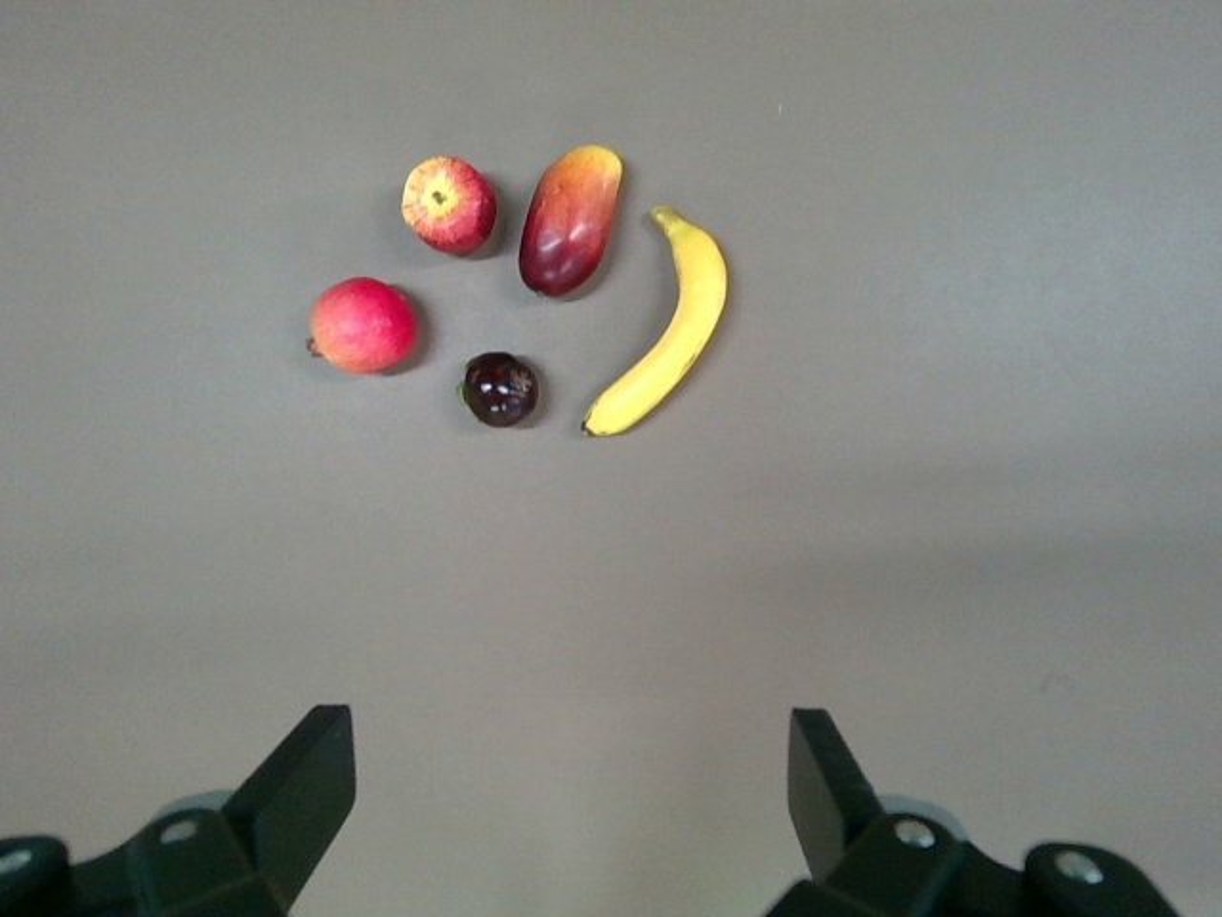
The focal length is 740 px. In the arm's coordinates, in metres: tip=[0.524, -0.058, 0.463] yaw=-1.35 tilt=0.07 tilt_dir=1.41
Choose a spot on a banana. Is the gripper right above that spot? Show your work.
Banana: at (646, 383)
Spot straight below the gripper: (641, 504)
Gap right in the picture ≈ 0.007 m
Gap up in the picture ≈ 0.101 m
Picture right, in the arm's axes = (cos(yaw), sin(yaw)) = (cos(-1.35), sin(-1.35)) = (0.219, -0.976)
Picture up, in the arm's axes = (-sin(yaw), cos(yaw)) = (0.976, 0.219)
Move = gap right * picture right + gap up * picture up = 0.007 * (0.219, -0.976) + 0.101 * (0.976, 0.219) = (0.100, 0.015) m
Target = tip + move = (0.524, -0.058) + (0.100, 0.015) = (0.624, -0.043) m
Distance to move = sqrt(0.100^2 + 0.015^2) = 0.101 m
Lined up (within 0.02 m)? 0.101 >= 0.02, so no
